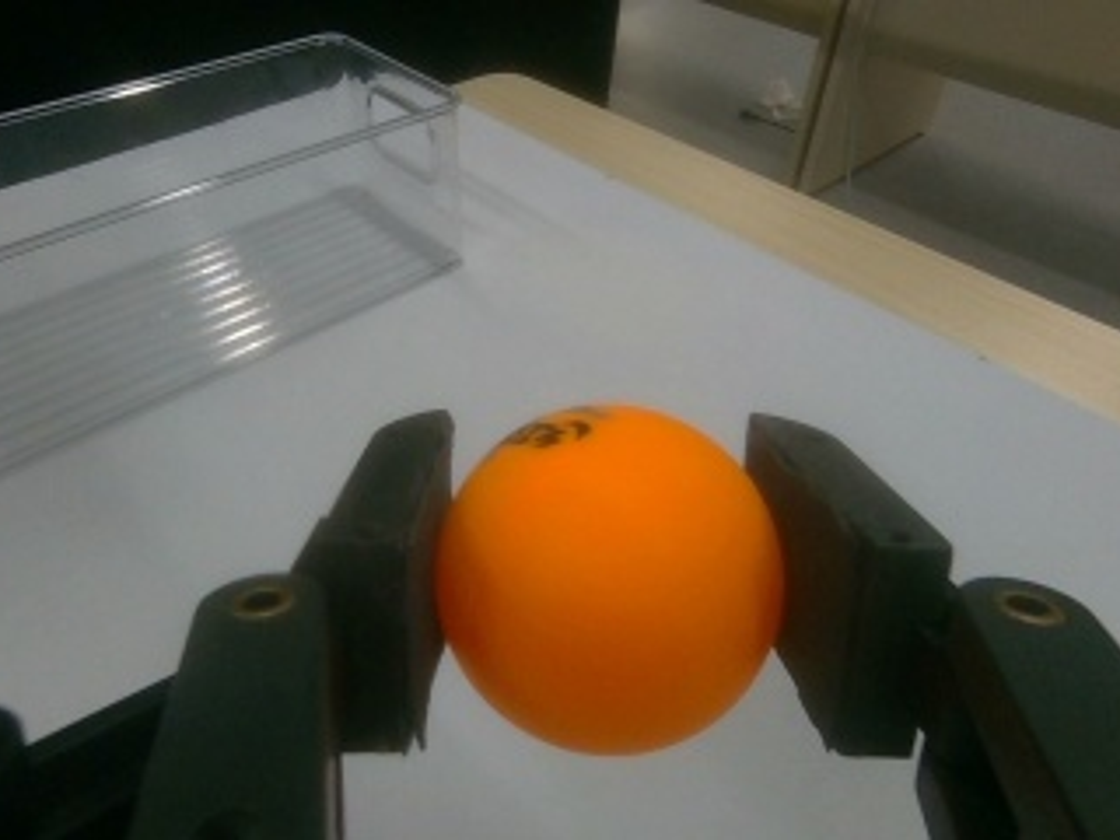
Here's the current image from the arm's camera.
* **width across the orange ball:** 3.5 cm.
